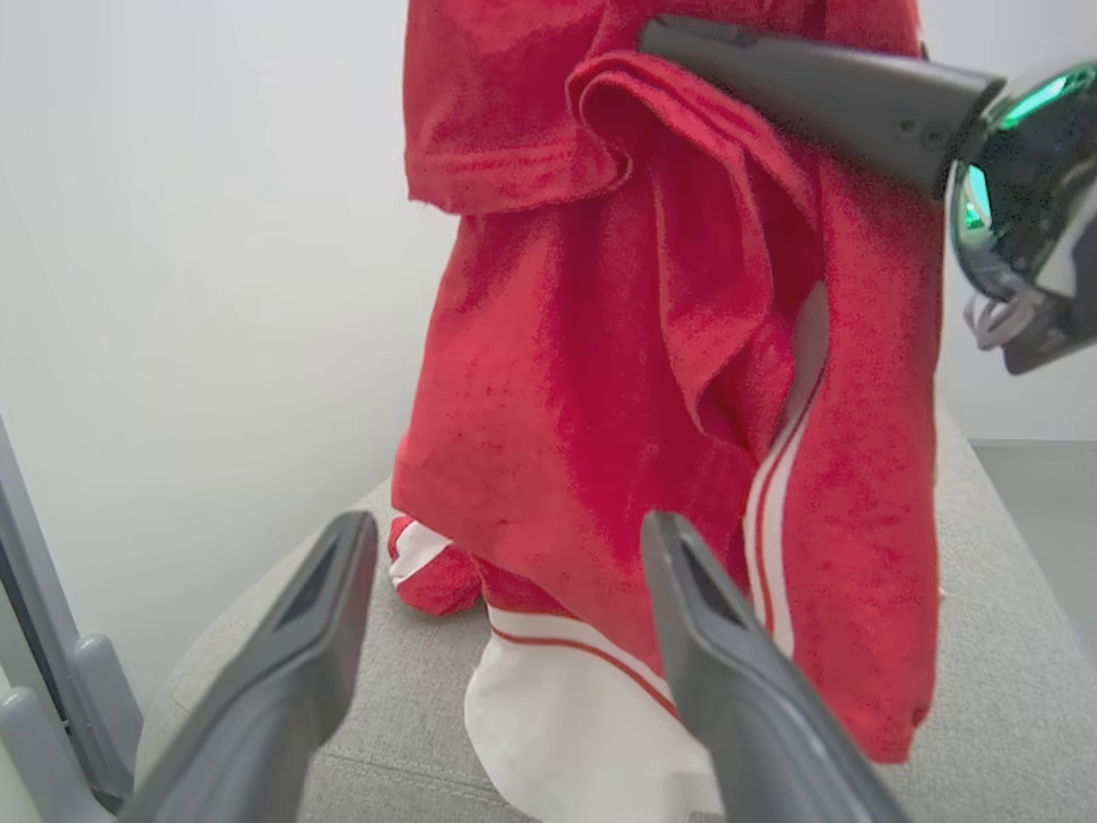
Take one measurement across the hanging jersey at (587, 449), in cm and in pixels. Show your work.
Physical size ≈ 15.7 cm
Opposite edges: (399, 448), (934, 453)
Size in pixels = √((934 - 399)² + (453 - 448)²) = 535 px
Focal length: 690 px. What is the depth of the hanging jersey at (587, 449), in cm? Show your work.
Distance from the camera = focal length × physical size / size in pixels = 690 × 15.7 / 535 = 20.2 cm
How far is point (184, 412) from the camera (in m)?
0.735
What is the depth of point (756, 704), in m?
0.067
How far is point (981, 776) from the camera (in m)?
0.289
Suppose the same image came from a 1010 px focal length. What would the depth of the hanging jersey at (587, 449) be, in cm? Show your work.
Distance from the camera = focal length × physical size / size in pixels = 1010 × 15.7 / 535 = 29.6 cm
